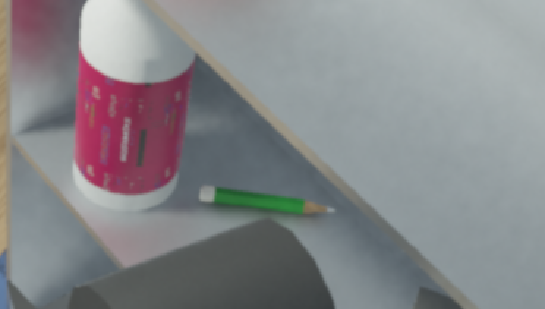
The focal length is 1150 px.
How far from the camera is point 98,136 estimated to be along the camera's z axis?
703 millimetres

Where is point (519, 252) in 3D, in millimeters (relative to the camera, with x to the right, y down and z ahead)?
(104, 41, 483)

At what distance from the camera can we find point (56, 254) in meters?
0.900

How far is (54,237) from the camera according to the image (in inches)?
34.82

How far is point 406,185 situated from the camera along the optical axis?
0.501 metres

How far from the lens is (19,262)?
87.5 centimetres

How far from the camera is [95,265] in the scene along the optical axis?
94.8cm

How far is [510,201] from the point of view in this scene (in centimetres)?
50.4

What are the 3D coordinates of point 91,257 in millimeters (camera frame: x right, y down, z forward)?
(-147, 83, 935)

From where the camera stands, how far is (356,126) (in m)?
0.523

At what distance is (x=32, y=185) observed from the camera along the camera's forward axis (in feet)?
2.707
